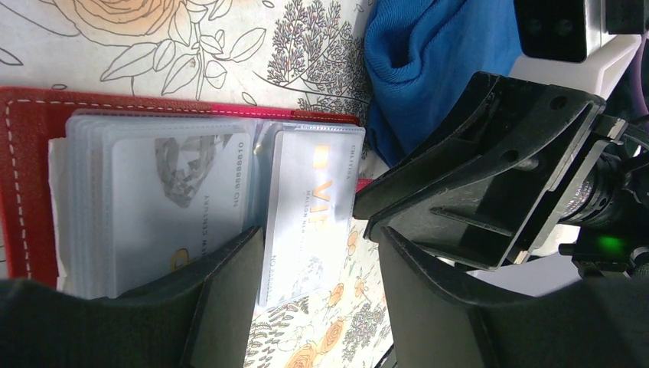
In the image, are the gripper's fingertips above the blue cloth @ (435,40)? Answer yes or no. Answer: No.
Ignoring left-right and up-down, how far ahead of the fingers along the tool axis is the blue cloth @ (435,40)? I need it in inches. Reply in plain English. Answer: The forward offset of the blue cloth @ (435,40) from the gripper's fingertips along the gripper's axis is 4.2 in.
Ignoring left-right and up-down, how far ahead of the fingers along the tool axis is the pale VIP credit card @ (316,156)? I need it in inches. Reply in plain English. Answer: The forward offset of the pale VIP credit card @ (316,156) from the gripper's fingertips along the gripper's axis is 1.2 in.
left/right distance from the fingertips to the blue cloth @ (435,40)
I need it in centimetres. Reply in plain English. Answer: In the left-right direction, the blue cloth @ (435,40) is displaced from the claw by 6.6 cm to the right.
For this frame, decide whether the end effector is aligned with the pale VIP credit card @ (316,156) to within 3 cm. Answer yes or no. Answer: yes
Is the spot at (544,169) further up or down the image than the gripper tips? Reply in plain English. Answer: The spot at (544,169) is further up in the image.
